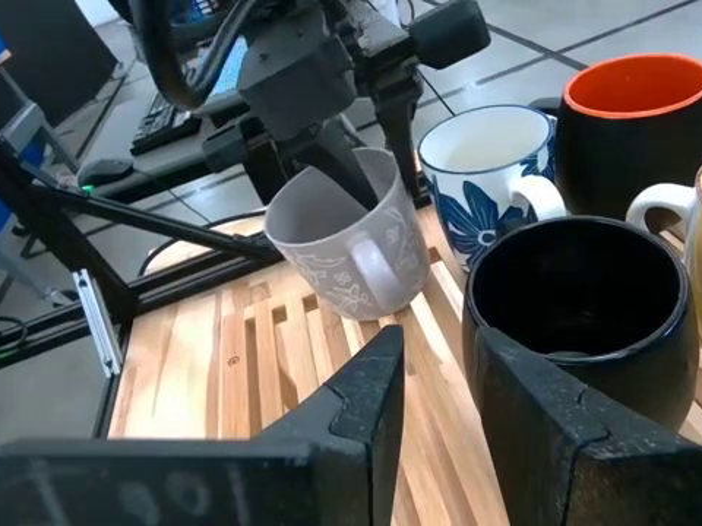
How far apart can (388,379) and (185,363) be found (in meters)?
0.597

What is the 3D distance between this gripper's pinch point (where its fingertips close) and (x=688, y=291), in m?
0.122

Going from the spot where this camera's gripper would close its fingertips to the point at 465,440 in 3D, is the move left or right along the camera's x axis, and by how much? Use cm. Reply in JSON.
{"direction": "right", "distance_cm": 4.7}

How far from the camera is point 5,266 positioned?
246.2cm

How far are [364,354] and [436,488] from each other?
20.4cm

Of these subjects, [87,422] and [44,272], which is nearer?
[87,422]

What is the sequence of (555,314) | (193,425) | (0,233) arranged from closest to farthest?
(555,314)
(193,425)
(0,233)

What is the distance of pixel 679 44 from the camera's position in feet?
8.685

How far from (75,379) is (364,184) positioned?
0.629 meters

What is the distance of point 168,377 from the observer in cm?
61.1

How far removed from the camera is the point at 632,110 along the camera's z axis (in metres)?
0.319

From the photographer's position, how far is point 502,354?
0.276 ft

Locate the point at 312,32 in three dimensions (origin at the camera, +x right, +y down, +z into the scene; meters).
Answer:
(-0.017, -0.103, 0.213)

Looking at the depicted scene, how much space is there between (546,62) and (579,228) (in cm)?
329.9

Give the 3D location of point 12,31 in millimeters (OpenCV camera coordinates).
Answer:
(-2717, -1871, 4063)

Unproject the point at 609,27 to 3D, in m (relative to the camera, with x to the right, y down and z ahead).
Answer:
(1.792, -1.641, 3.114)

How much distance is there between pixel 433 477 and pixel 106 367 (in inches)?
21.84

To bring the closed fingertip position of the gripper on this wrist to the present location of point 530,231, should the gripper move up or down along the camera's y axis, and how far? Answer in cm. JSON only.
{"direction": "up", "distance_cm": 3.5}

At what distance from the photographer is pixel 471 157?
294mm

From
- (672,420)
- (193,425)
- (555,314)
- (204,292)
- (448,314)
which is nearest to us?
(672,420)

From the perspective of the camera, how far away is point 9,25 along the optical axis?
4.058 metres

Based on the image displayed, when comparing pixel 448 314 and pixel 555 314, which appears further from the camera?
pixel 448 314

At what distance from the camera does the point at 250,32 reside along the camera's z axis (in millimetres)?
250

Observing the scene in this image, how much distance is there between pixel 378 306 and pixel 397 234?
6.2 centimetres

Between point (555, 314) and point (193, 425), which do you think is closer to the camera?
point (555, 314)

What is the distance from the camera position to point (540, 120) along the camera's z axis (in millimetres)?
283

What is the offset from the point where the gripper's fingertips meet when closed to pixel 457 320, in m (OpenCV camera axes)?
(0.057, 0.022, 0.229)
